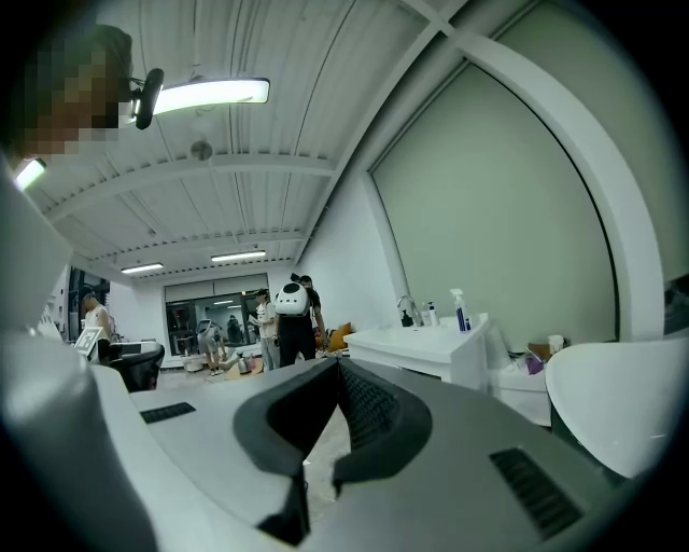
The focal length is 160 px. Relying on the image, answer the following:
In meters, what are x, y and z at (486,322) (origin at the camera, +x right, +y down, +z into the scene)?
(0.806, 0.244, 0.709)

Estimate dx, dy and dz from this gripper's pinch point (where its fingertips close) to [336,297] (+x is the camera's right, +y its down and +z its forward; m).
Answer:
(-0.068, 0.255, 2.634)

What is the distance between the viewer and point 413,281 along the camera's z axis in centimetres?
146.4

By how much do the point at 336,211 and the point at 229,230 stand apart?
85.58 inches

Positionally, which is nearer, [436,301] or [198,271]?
[436,301]

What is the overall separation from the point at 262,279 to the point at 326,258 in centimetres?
269.2

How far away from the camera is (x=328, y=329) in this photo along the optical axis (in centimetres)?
326.5

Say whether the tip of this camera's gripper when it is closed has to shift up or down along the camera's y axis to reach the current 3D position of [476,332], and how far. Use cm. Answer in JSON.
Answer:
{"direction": "down", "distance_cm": 21.0}

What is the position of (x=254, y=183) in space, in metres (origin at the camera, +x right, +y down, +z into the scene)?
(-1.210, -1.336, 1.938)

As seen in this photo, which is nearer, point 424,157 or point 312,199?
point 424,157

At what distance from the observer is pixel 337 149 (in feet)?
5.569

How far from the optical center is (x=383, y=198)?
167.6 centimetres

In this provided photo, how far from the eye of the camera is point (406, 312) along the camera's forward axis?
1.284m

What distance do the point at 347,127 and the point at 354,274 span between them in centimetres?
175.5

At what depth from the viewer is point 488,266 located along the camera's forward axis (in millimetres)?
866

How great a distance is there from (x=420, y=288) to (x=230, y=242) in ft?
11.495

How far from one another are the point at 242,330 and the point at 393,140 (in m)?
5.142

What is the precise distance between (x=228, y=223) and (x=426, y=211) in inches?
124.42

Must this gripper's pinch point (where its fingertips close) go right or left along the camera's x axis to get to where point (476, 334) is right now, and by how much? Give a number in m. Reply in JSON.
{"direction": "right", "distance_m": 0.671}

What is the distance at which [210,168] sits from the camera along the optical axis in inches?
49.04

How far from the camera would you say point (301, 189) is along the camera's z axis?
2302 millimetres

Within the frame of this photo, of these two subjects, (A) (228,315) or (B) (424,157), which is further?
(A) (228,315)

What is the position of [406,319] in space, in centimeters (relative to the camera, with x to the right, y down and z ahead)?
(53.7, 33.4, 125.8)

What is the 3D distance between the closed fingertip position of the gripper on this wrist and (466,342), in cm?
78.0

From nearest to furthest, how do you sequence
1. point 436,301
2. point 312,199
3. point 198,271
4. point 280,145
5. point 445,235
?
1. point 445,235
2. point 436,301
3. point 280,145
4. point 312,199
5. point 198,271

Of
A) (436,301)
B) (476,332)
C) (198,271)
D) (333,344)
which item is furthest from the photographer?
(198,271)

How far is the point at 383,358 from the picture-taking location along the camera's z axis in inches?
37.41
